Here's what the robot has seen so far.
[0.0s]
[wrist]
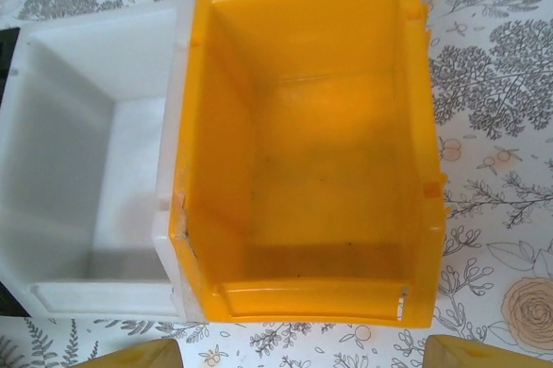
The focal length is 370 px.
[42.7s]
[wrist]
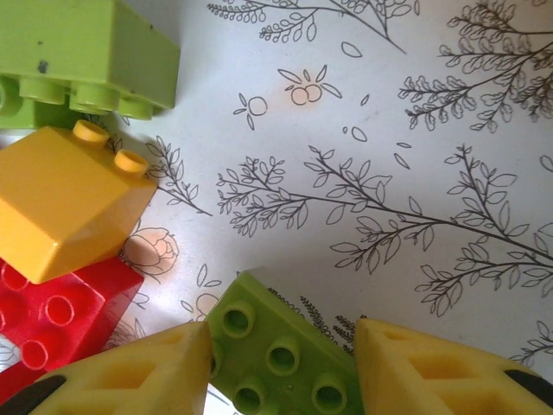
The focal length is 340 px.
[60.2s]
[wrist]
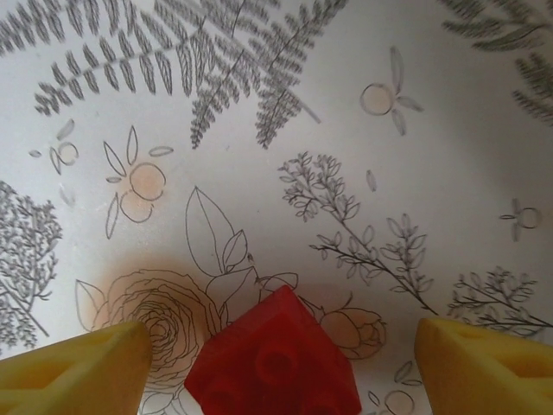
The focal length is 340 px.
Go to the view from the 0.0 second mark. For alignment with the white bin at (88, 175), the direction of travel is left.
